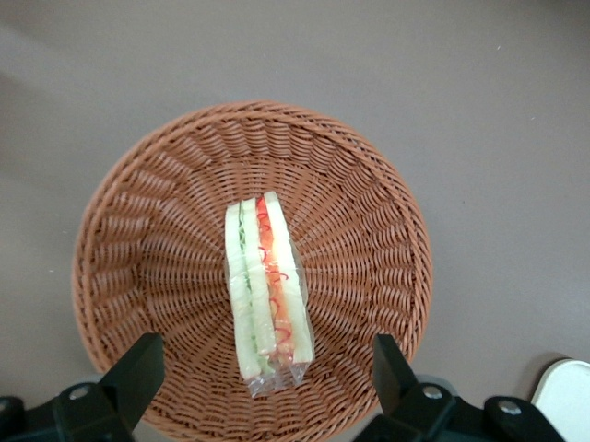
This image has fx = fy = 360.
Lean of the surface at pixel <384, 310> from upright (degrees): 25°
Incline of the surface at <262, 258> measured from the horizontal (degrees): 40°
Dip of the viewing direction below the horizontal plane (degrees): 86°
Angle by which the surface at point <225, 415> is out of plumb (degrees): 38°
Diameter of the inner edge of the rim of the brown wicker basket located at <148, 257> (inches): 10.4 inches
